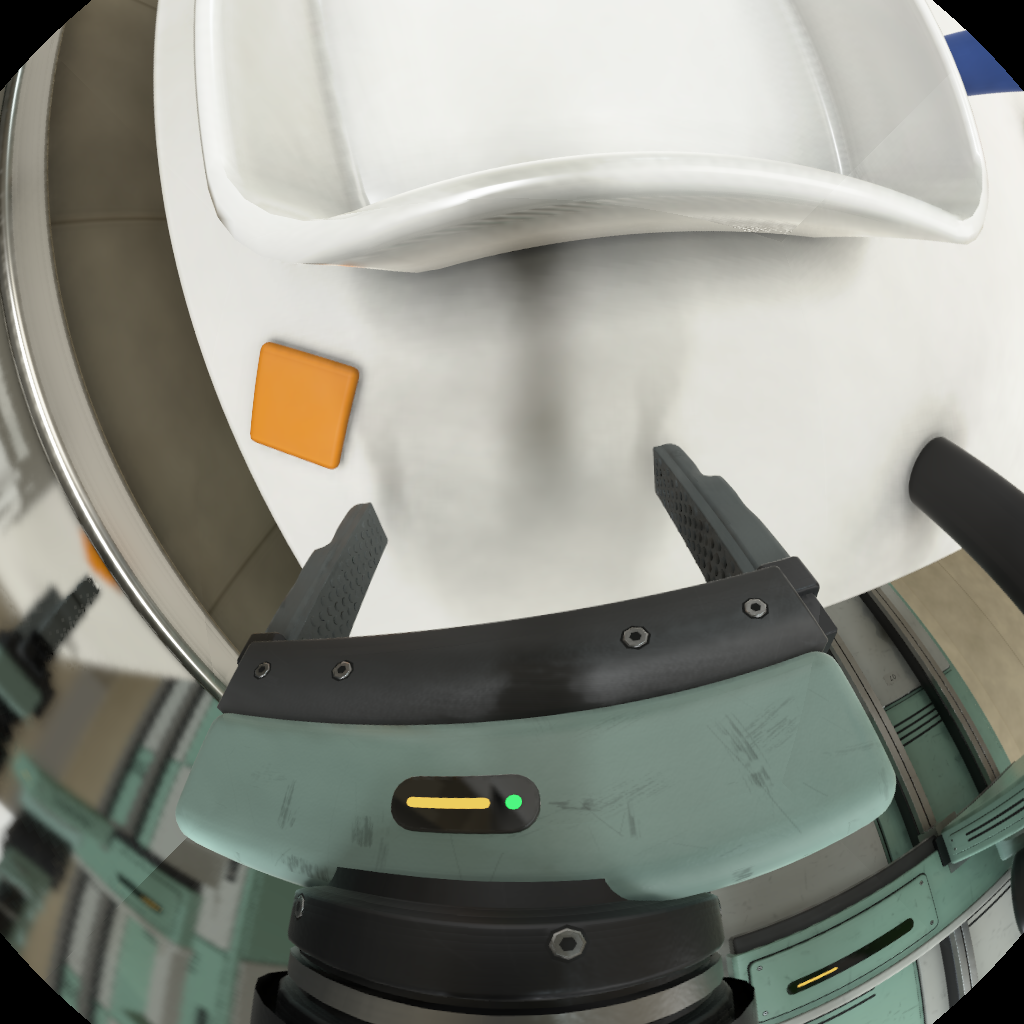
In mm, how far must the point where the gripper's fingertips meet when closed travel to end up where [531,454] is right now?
35

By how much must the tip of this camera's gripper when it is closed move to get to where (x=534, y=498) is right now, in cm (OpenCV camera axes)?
(1.1, 0.0, 4.0)

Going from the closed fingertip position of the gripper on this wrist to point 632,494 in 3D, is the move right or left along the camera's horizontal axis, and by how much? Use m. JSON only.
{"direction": "right", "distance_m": 0.059}

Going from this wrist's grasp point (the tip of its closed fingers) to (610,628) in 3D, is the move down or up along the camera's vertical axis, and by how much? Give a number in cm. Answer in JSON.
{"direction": "down", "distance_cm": 2.5}

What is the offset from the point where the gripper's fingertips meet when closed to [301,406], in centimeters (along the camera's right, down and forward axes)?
(-9.5, -4.1, 0.6)

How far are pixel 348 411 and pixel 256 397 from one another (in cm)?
4.9

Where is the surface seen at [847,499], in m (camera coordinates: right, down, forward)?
(0.212, -0.008, 0.190)

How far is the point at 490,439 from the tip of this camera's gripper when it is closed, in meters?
0.037

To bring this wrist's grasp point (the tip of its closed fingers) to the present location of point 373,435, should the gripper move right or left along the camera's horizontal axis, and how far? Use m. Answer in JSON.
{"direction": "left", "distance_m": 0.064}

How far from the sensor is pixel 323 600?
10.7 cm

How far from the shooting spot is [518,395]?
0.166 meters

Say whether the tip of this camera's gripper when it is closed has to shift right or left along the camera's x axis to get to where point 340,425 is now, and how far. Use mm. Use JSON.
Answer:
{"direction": "left", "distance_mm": 77}

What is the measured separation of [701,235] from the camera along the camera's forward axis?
0.125 metres

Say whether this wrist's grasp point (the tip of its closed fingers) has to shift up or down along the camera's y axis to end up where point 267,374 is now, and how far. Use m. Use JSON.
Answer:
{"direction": "up", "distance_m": 0.056}

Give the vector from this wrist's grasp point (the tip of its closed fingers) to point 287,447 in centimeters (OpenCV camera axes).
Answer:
(-10.8, -2.5, 1.7)

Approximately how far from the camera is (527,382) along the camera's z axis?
0.163 meters

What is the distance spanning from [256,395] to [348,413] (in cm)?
4.9

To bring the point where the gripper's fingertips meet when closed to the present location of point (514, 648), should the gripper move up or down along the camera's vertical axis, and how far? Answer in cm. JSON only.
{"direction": "down", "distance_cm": 2.8}

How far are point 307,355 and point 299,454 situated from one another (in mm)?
48

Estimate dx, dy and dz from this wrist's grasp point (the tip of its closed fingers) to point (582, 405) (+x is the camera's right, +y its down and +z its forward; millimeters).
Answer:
(31, -40, 15)
